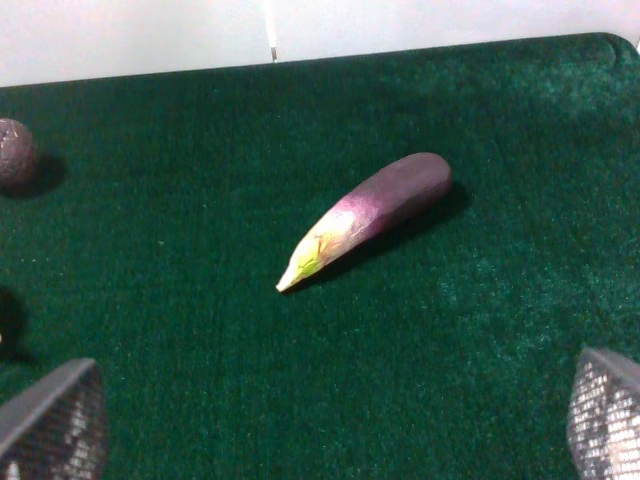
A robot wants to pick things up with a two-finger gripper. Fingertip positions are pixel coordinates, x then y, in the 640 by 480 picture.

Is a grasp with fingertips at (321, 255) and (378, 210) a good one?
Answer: No

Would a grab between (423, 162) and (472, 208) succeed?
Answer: No

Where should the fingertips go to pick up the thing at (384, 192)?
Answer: [[329, 201], [357, 276]]

